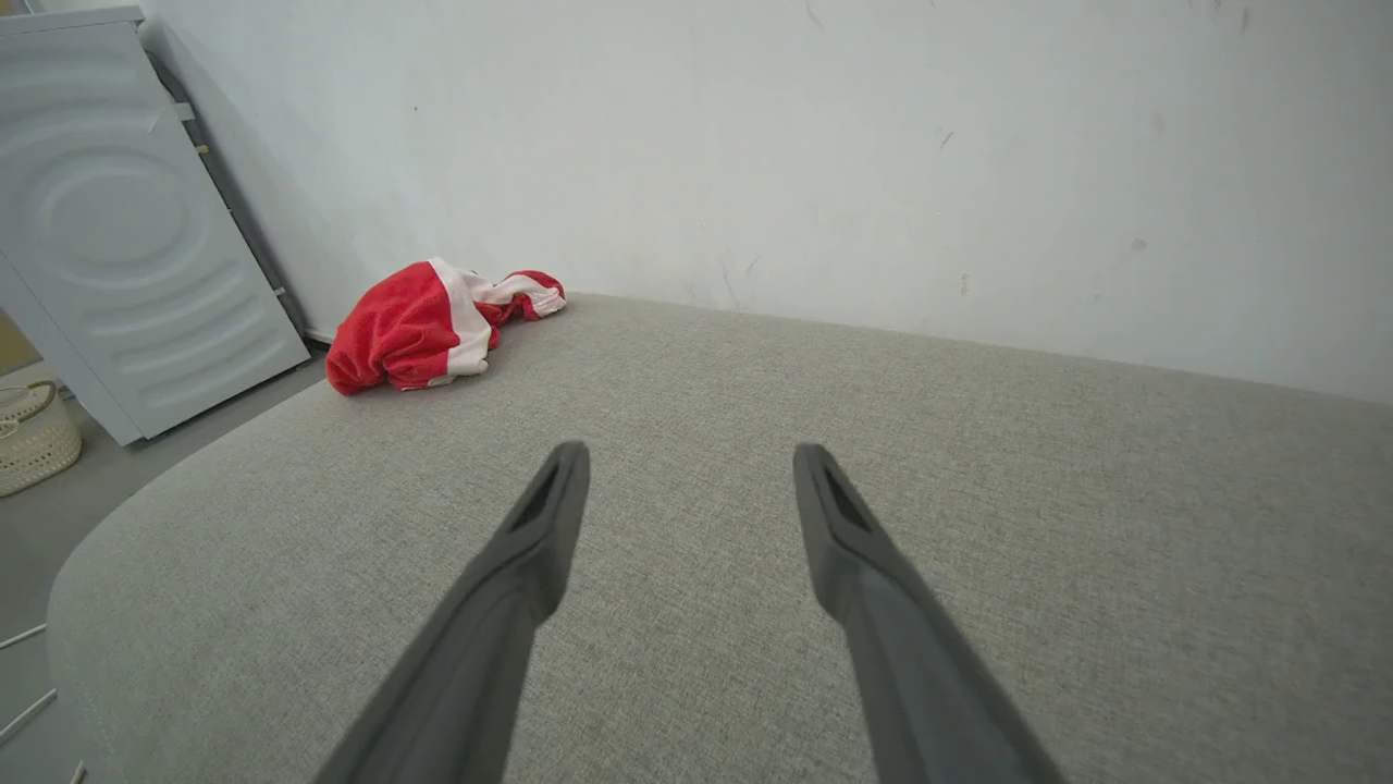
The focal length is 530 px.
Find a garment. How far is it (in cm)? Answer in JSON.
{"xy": [424, 323], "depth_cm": 41.9}
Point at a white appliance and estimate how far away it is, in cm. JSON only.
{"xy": [110, 241], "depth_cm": 121.6}
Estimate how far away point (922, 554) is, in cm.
22.1
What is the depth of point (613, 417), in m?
0.346
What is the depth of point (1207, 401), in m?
0.292
